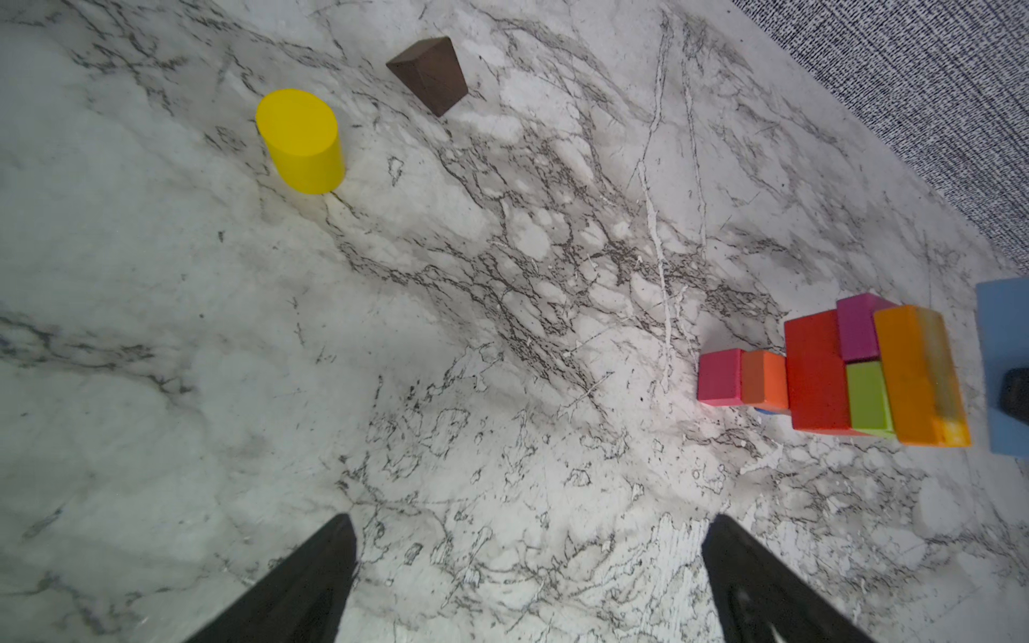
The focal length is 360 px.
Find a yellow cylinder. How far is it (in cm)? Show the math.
Location: (301, 141)
Edges: (270, 156), (338, 125)
Span in the image = √((338 - 270)² + (156 - 125)²) = 75 px
Actual span ≈ 3.0 cm
Distance from the camera = focal length · actual span / span in the image = 360 · 3.0 / 75 = 14.4 cm
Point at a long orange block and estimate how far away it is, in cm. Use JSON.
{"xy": [919, 378], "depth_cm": 15.6}
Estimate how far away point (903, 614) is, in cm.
27.3
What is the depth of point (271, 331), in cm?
15.9
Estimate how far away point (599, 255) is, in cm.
23.5
